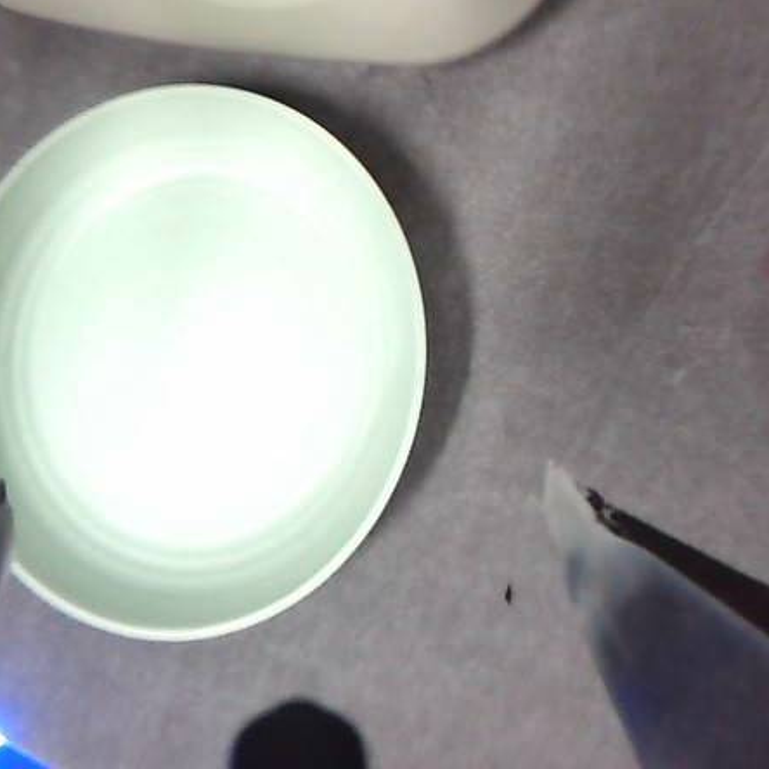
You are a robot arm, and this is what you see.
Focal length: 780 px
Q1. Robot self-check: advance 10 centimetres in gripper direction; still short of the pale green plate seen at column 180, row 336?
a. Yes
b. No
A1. a

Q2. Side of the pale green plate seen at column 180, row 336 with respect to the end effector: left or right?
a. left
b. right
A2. a

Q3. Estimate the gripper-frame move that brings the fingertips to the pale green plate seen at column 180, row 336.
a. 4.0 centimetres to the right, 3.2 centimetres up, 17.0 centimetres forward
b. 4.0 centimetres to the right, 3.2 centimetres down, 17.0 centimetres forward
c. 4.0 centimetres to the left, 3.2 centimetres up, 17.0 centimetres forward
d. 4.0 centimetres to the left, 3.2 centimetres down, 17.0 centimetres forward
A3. d

